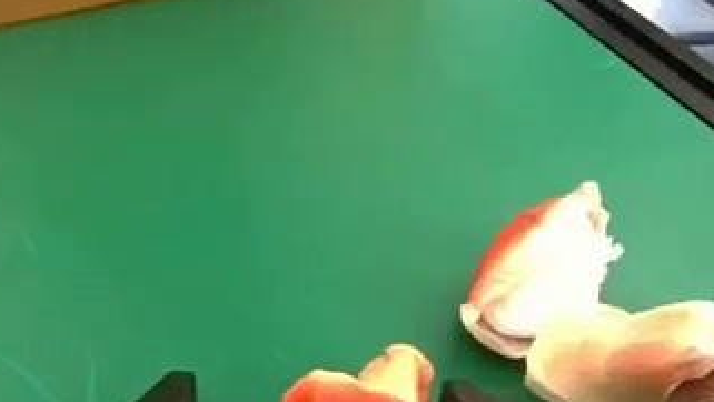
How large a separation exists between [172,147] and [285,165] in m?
0.02

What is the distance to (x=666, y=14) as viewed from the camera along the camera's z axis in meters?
1.96

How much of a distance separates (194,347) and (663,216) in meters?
0.10

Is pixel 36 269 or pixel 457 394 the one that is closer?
pixel 457 394

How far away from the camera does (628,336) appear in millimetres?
107

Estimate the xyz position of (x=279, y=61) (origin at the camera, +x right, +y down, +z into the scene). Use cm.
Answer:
(-1.9, -3.3, 17.8)

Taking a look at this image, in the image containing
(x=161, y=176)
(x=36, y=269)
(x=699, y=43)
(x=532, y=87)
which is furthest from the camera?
(x=699, y=43)

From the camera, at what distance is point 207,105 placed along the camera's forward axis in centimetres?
16.2

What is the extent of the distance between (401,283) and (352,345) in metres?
0.02

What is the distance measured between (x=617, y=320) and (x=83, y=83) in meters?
0.12

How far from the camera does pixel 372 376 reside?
0.10m

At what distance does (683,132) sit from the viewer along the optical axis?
0.18m

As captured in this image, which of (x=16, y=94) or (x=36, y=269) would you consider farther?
(x=16, y=94)

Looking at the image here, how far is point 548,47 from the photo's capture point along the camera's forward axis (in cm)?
19.5

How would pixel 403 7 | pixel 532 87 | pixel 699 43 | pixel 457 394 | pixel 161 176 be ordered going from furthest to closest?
pixel 699 43 > pixel 403 7 > pixel 532 87 > pixel 161 176 > pixel 457 394

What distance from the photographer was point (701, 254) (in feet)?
0.49

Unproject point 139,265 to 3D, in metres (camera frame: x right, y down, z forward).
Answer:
(-0.040, 0.012, 0.127)

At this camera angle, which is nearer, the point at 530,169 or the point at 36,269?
the point at 36,269

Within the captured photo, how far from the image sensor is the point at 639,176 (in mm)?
163

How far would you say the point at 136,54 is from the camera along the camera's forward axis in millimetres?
173

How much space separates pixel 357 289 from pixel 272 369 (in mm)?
23

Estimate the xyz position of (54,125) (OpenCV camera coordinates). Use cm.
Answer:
(-6.5, -1.7, 15.1)
